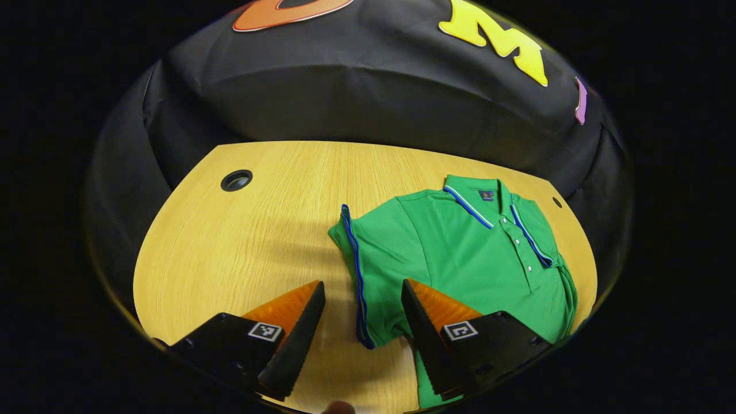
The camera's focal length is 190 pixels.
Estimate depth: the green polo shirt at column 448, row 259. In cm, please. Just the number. 16.8
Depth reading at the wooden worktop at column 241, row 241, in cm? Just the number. 15.3
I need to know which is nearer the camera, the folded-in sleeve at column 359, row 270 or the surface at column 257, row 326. surface at column 257, row 326
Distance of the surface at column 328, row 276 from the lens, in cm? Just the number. 14.7
